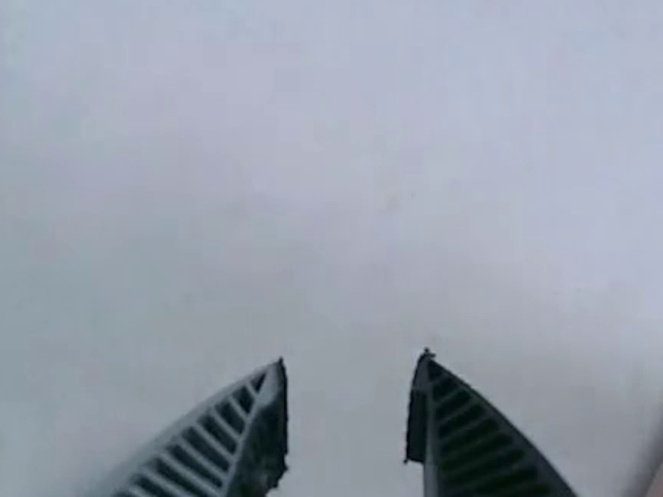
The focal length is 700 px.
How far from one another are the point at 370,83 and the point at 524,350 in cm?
6.8

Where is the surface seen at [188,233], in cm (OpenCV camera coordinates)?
(-3.1, -0.3, 15.0)

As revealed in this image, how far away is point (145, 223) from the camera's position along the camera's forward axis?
5.91 inches

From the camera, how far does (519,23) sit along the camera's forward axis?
160 mm

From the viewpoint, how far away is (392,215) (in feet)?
0.506

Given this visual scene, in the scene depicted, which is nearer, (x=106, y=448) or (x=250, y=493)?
(x=250, y=493)

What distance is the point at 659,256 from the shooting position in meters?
0.158

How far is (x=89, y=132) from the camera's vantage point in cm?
15.1

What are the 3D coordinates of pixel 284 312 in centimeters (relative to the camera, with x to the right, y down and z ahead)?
(-1.0, 1.4, 15.1)

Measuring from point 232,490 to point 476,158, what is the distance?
93 mm

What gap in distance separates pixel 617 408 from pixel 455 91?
0.078 m

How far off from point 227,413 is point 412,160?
7.2 cm

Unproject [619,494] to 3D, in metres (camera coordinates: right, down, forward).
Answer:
(0.062, 0.053, 0.152)

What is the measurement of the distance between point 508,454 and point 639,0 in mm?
112

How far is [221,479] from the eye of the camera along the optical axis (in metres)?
0.097

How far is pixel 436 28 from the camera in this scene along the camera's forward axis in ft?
0.521

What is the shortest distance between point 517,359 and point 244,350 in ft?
0.195

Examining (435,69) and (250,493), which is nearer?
(250,493)

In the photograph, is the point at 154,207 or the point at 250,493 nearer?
the point at 250,493

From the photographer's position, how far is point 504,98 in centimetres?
15.8

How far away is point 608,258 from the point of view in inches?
6.18
